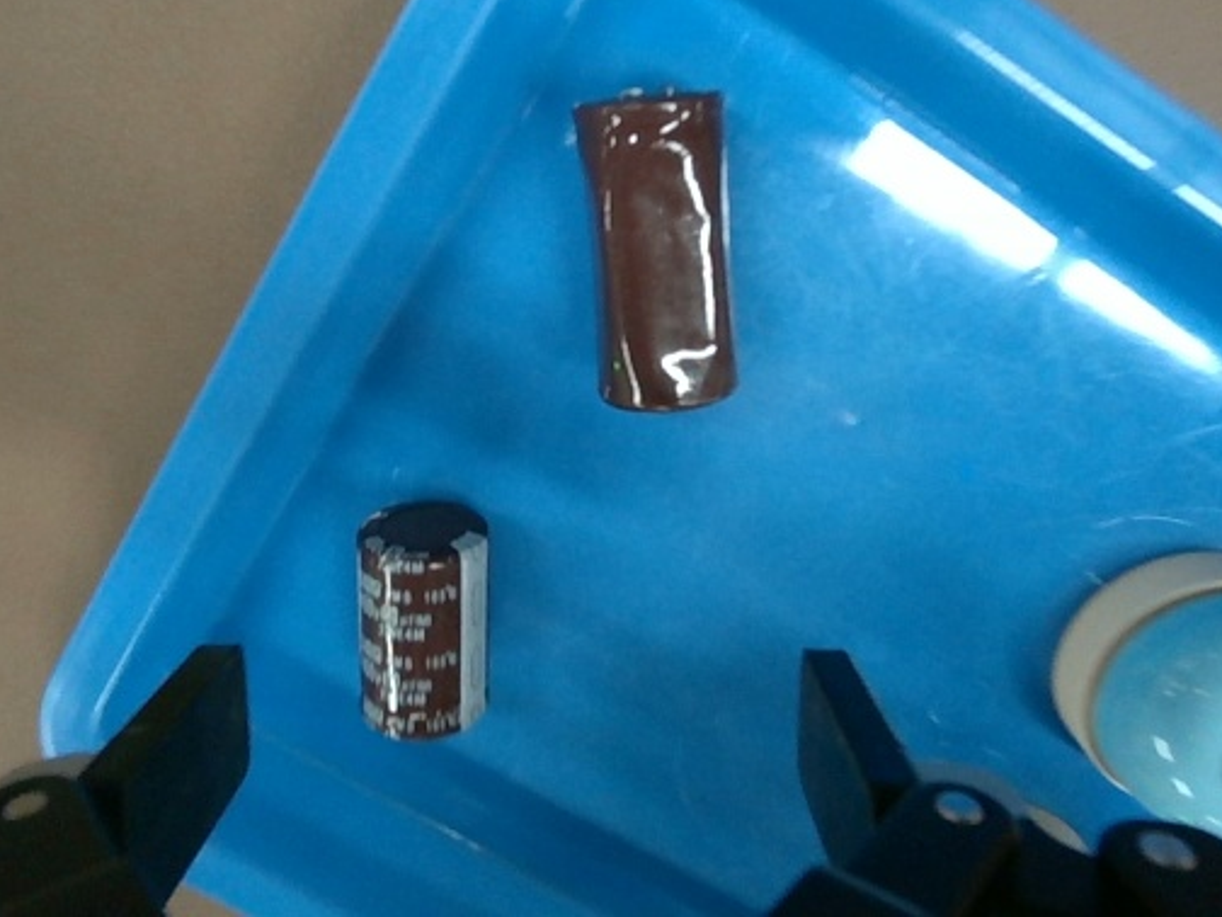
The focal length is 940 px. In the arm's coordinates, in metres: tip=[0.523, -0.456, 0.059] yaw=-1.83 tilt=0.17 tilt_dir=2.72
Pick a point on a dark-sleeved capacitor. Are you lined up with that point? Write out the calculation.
Dark-sleeved capacitor: at (423, 617)
Spot straight below the gripper: (546, 535)
Error right in the picture ≈ -0.025 m
Error up in the picture ≈ -0.004 m
Picture right, in the arm's axes = (cos(yaw), sin(yaw)) = (cos(-1.83), sin(-1.83)) = (-0.256, -0.967)
Picture up, in the arm's axes = (-sin(yaw), cos(yaw)) = (0.967, -0.256)
Move = error right · picture right + error up · picture up = -0.025 · (-0.256, -0.967) + (-0.004) · (0.967, -0.256) = (0.003, 0.025) m
Goal = tip + move = (0.523, -0.456) + (0.003, 0.025) = (0.526, -0.431) m
Distance to move = √(0.003² + 0.025²) = 0.025 m
Lined up (within 0.02 m)? 0.025 ≥ 0.02, so no
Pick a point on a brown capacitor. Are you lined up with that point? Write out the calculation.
Brown capacitor: at (660, 251)
Spot straight below the gripper: (546, 535)
Error right in the picture ≈ 0.026 m
Error up in the picture ≈ 0.074 m
Picture right, in the arm's axes = (cos(yaw), sin(yaw)) = (cos(-1.83), sin(-1.83)) = (-0.256, -0.967)
Picture up, in the arm's axes = (-sin(yaw), cos(yaw)) = (0.967, -0.256)
Move = error right · picture right + error up · picture up = 0.026 · (-0.256, -0.967) + 0.074 · (0.967, -0.256) = (0.065, -0.044) m
Goal = tip + move = (0.523, -0.456) + (0.065, -0.044) = (0.588, -0.500) m
Distance to move = √(0.065² + (-0.044)²) = 0.078 m
Lined up (within 0.02 m)? 0.078 ≥ 0.02, so no
